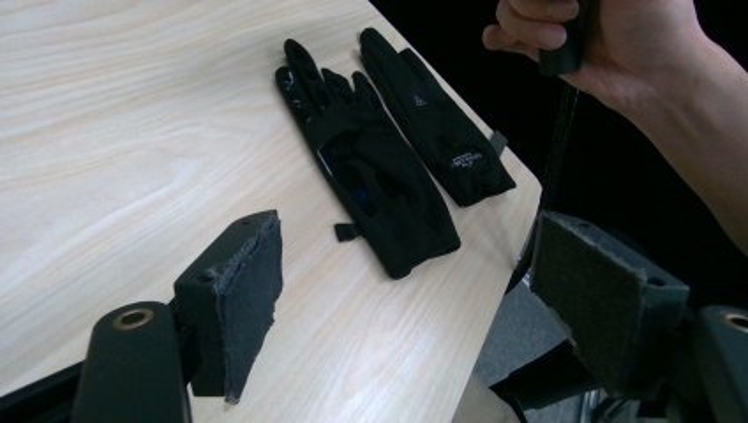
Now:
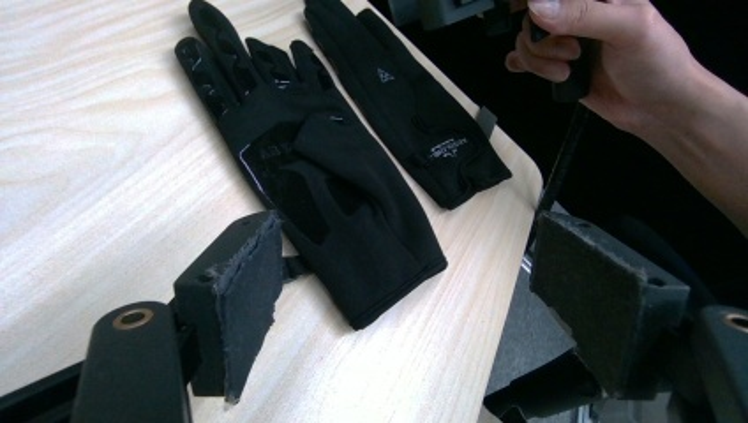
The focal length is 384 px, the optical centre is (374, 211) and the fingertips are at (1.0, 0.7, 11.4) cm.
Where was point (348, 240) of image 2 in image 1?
[390, 217]
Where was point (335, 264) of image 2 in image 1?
[380, 232]
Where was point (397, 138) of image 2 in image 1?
[427, 149]
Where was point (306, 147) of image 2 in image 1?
[361, 149]
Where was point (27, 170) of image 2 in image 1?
[191, 148]
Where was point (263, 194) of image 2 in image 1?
[333, 178]
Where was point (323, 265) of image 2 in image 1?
[372, 232]
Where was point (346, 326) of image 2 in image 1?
[386, 276]
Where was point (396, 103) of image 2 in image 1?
[427, 122]
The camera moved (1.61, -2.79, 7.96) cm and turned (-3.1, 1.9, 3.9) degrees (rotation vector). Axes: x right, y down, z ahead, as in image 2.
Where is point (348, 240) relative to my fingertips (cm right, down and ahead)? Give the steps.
Same point in image 1: (390, 217)
Lens distortion: small
With the camera's turn undone = (390, 217) rotated by (3.1, -1.9, -3.9) degrees = (377, 196)
Disparity in y = 196 - 240 = -44 px
Pixels from centre = 196 - 211 = -15 px
Depth = (focal length · move down - pixels from centre · move ahead) / disparity = (384 · (-2.79) - (-15) · 7.96) / (-44) = (-1071.36 - (-119.4)) / (-44) = -951.96 / (-44) = 21.6 cm
Right of the camera = (x - centre x) · depth / focal length = (348 - 374) · 21.6 / 384 = -1.5 cm
Down from the camera = (y - centre y) · depth / focal length = (240 - 211) · 21.6 / 384 = 1.6 cm
Offset = (right, down, depth) - fingertips = (-1.5, 1.6, 21.6) - (1.0, 0.7, 11.4) = (-2.5, 0.9, 10.2) cm
Would closing now pinch that exact spot? no
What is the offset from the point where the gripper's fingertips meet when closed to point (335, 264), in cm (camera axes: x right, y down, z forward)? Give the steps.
Same point in image 1: (380, 232)
Lens distortion: small
With the camera's turn undone = (380, 232) rotated by (3.1, -1.9, -3.9) degrees = (368, 211)
Disparity in y = 211 - 264 = -53 px
Pixels from centre = 211 - 211 = 0 px
Depth = (focal length · move down - pixels from centre · move ahead) / disparity = (384 · (-2.79) - 0 · 7.96) / (-53) = (-1071.36 - 0) / (-53) = -1071.36 / (-53) = 20.2 cm
Right of the camera = (x - centre x) · depth / focal length = (335 - 374) · 20.2 / 384 = -2.1 cm
Down from the camera = (y - centre y) · depth / focal length = (264 - 211) · 20.2 / 384 = 2.8 cm
Offset = (right, down, depth) - fingertips = (-2.1, 2.8, 20.2) - (1.0, 0.7, 11.4) = (-3.1, 2.1, 8.8) cm
Would closing now pinch that exact spot? no
